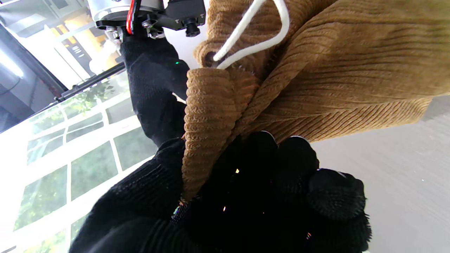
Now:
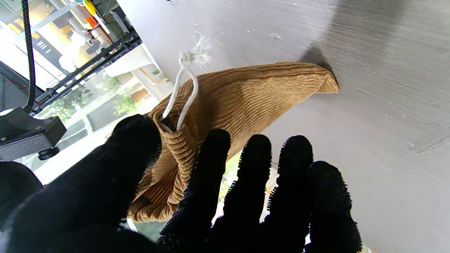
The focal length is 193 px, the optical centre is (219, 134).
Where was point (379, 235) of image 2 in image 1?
out of view
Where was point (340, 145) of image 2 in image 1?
[371, 131]
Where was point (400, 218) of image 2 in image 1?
[439, 222]
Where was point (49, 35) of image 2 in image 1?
[84, 41]
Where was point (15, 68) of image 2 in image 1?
[49, 68]
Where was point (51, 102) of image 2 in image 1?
[75, 94]
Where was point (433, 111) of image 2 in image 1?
out of view
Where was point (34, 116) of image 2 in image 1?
[57, 104]
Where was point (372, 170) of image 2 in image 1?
[408, 159]
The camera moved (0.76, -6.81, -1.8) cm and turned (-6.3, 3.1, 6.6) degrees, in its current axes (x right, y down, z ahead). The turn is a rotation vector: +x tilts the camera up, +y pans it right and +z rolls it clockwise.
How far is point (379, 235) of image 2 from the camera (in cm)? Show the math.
Match in image 1: out of view, so can't triangulate
Depth ≈ 34.5 cm
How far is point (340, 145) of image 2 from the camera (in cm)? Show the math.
Match in image 1: (371, 131)
Lens distortion: small
Without the rotation = (371, 131) rotated by (6.3, -3.1, -6.6) degrees = (354, 94)
Disparity in y = 94 - 145 = -51 px
Pixels from centre = 94 - 134 = -40 px
Depth = (focal length · move down - pixels from centre · move ahead) / disparity = (193 · (-6.81) - (-40) · (-1.8)) / (-51) = (-1314.33 - 72) / (-51) = -1386.33 / (-51) = 27.2 cm
